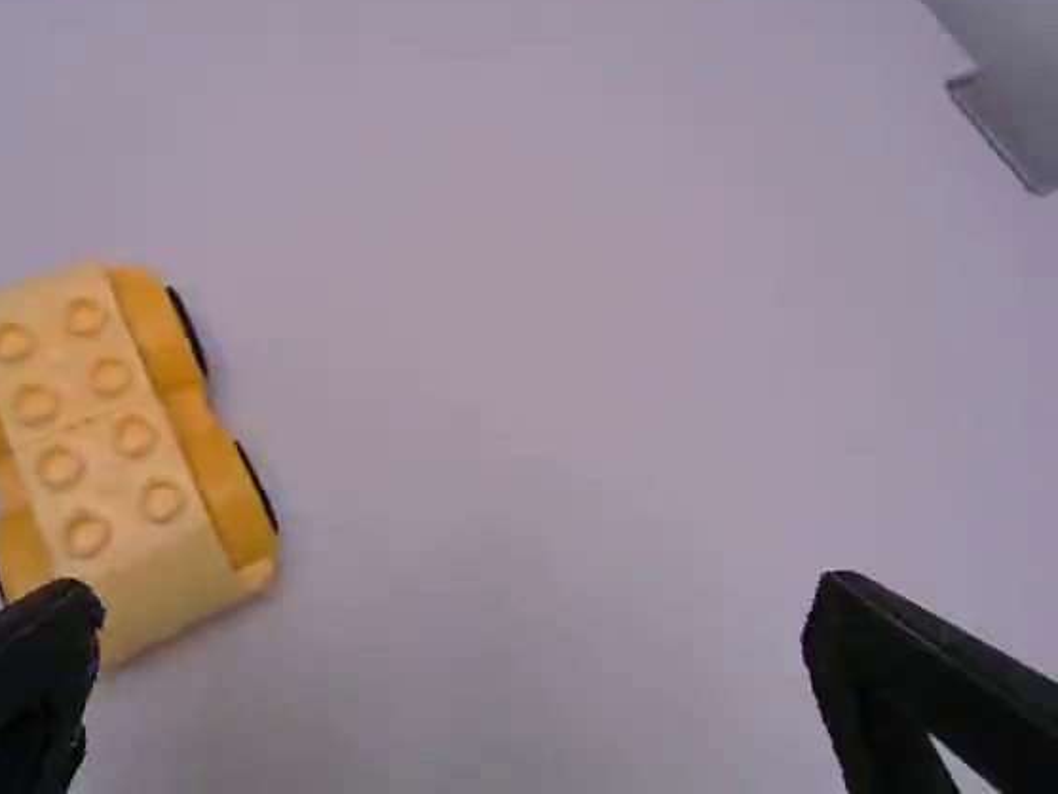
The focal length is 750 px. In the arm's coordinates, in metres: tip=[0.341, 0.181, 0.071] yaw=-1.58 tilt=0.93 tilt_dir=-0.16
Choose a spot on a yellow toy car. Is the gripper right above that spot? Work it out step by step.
Yellow toy car: at (101, 451)
Going straight down, the gripper lands at: (375, 667)
Gap right in the picture ≈ -0.066 m
Gap up in the picture ≈ 0.041 m
Picture right, in the arm's axes = (cos(yaw), sin(yaw)) = (cos(-1.58), sin(-1.58)) = (-0.009, -1.000)
Picture up, in the arm's axes = (-sin(yaw), cos(yaw)) = (1.000, -0.009)
Move = gap right × picture right + gap up × picture up = -0.066 × (-0.009, -1.000) + 0.041 × (1.000, -0.009) = (0.042, 0.066) m
Target = tip + move = (0.341, 0.181) + (0.042, 0.066) = (0.383, 0.247) m
Length of the move = √(0.042² + 0.066²) = 0.078 m
Lined up (within 0.02 m)? 0.078 ≥ 0.02, so no
